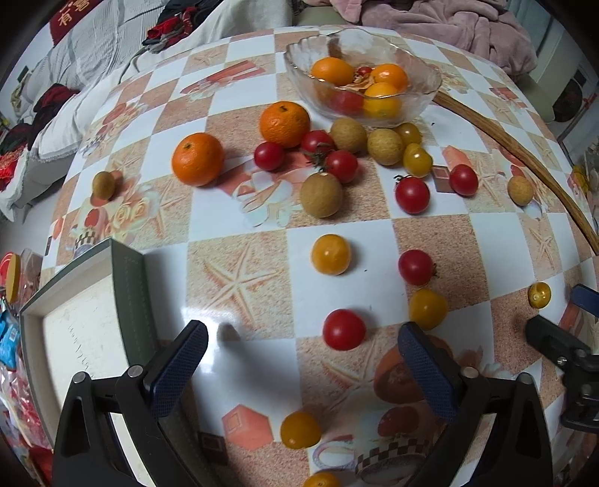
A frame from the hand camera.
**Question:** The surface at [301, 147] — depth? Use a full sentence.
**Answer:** The surface at [301, 147] is at a depth of 141 mm.

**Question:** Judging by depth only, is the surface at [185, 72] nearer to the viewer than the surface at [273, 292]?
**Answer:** no

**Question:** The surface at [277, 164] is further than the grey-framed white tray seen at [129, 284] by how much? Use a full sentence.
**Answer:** Compared with the grey-framed white tray seen at [129, 284], the surface at [277, 164] is farther from the lens by 31 mm.

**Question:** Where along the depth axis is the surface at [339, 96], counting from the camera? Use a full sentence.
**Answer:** The surface at [339, 96] sits 122 mm from the camera.

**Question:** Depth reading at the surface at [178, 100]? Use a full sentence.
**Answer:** From where the picture was taken, the surface at [178, 100] is about 192 mm away.

